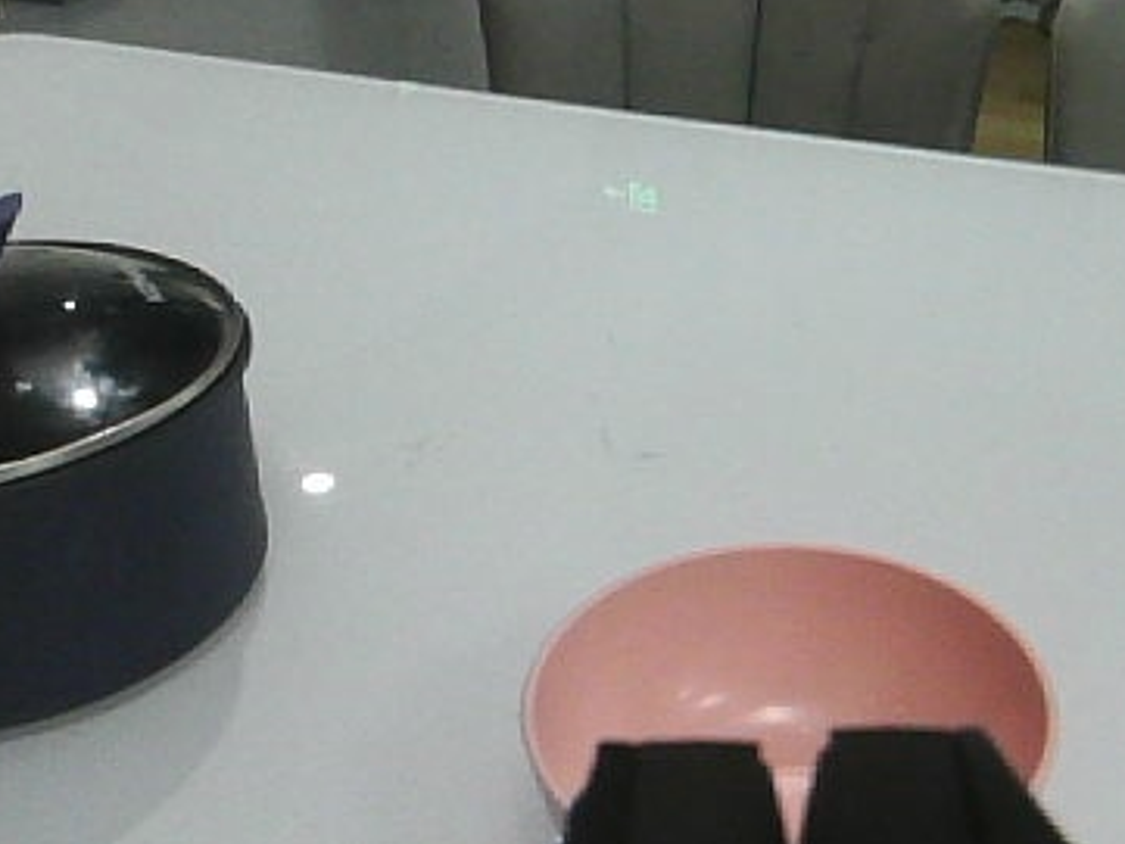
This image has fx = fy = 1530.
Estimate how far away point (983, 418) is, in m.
0.633
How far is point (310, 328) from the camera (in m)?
0.695
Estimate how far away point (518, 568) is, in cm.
53.2
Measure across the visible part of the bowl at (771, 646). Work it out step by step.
Physical size ≈ 13.3 cm
Edge pixels: (525, 692), (1048, 692)
Size in the image = 1048 − 525 = 523 px
